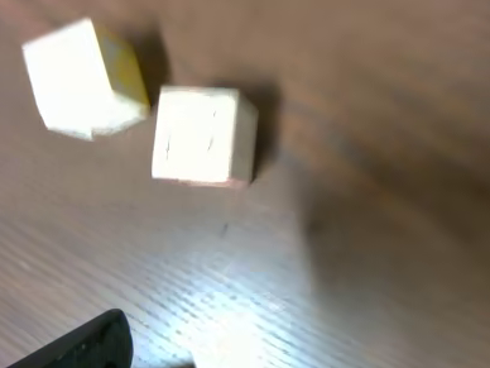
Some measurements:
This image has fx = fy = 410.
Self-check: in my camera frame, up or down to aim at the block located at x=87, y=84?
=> up
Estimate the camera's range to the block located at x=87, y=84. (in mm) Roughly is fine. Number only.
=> 152
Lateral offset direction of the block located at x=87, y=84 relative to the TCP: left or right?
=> left
